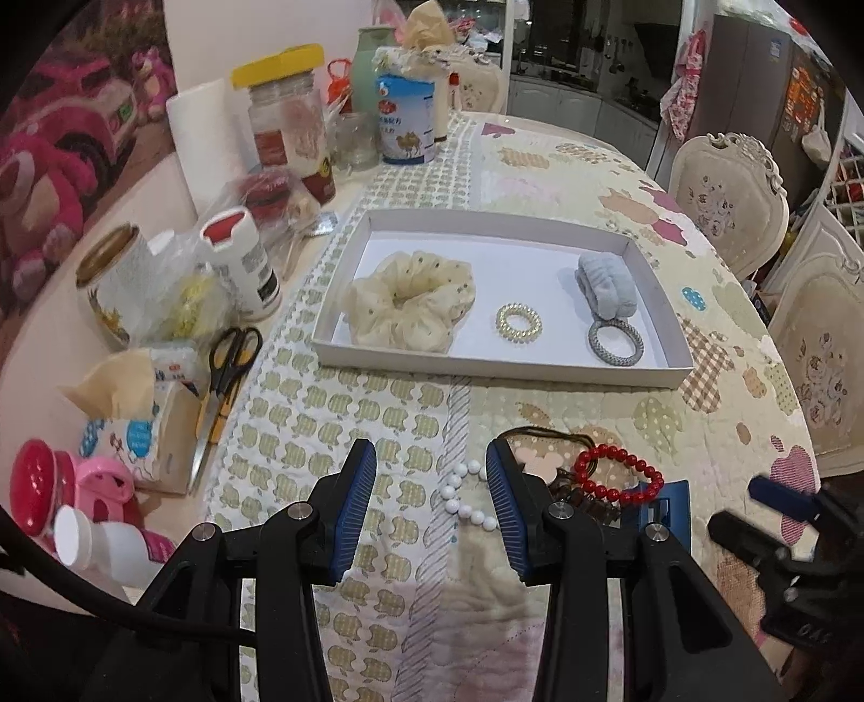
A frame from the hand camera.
Suppose the white bottle @ <232, 247> got nudged directly toward the cream scrunchie. Would it move to the right or left in the image?

right

If a divider is placed between the white bottle @ <232, 247> and the cream scrunchie, on which side of it in the image does the cream scrunchie end up, right or left?

right

